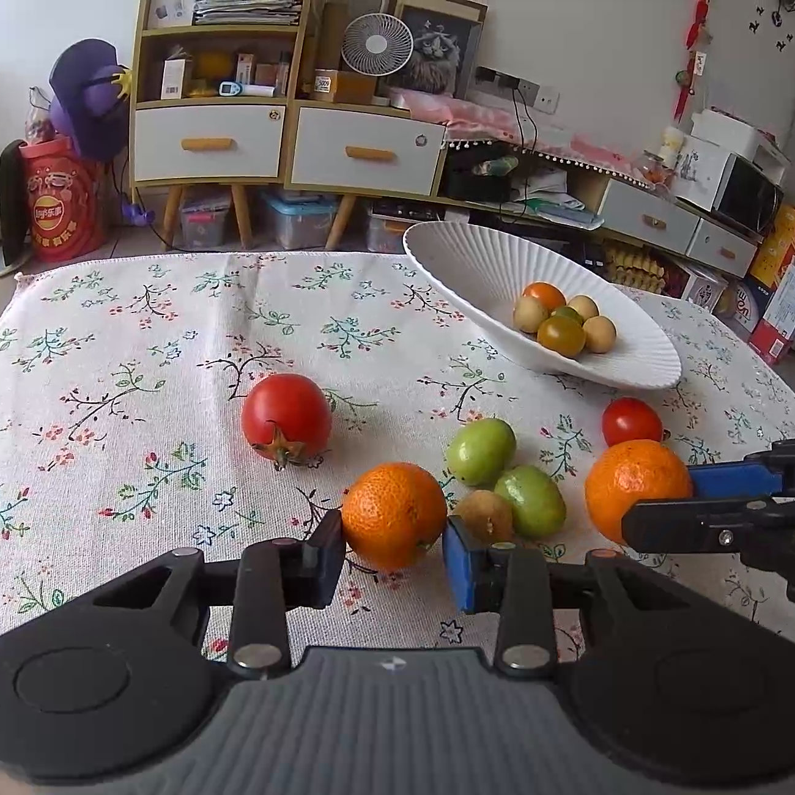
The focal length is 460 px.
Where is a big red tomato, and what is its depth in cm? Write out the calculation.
Location: (287, 422)
Edge pixels: (276, 373), (295, 464)
Size in the image = sqrt((295 - 276)^2 + (464 - 373)^2) = 93 px
True size ≈ 3.9 cm
Depth = focal length * true size / size in the image = 460 * 3.9 / 93 = 19.3 cm
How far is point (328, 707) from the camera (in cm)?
4.9
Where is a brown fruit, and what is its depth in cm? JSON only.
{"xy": [482, 517], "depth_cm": 16.5}
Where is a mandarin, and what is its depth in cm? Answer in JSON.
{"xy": [395, 514], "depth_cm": 13.5}
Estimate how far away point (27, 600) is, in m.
0.118
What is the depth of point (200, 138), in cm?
82.2
